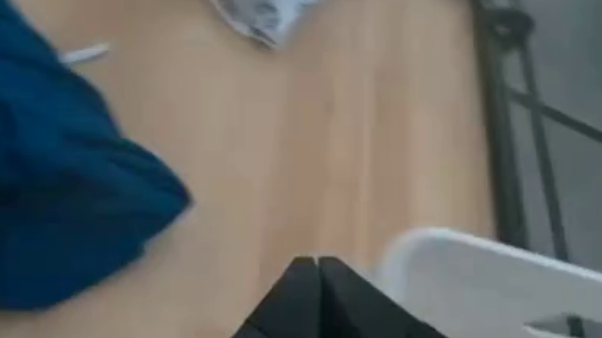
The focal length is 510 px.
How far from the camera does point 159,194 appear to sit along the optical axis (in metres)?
0.298

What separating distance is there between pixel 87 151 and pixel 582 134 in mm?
2589

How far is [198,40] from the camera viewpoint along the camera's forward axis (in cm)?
43.7

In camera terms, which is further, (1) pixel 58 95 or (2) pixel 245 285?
(2) pixel 245 285

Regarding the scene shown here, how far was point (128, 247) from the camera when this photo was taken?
0.298 metres

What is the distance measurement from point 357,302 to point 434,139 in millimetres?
465

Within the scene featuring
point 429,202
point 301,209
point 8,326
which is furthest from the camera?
point 429,202

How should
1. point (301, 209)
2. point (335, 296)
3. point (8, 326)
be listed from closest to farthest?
point (335, 296) < point (8, 326) < point (301, 209)

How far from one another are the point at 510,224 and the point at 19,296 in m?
0.430

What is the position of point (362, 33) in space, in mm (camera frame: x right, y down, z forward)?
(62, -139, 548)

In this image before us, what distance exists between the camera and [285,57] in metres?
0.478

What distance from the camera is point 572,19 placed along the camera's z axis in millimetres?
2930

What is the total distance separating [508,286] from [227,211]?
9.18 inches

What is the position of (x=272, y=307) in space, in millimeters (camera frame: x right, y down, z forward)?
(-5, 22, 79)

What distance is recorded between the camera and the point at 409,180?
48.4cm

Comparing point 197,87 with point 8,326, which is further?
point 197,87

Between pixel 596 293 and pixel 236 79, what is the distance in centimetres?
31.9

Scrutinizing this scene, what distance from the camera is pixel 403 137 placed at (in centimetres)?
50.6

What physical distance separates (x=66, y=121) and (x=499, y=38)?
1.737 feet

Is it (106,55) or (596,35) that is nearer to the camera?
(106,55)

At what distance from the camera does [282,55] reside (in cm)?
47.7

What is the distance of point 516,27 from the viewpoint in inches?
25.75

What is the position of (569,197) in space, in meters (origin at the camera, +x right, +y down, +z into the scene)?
(1.094, 0.120, 2.182)
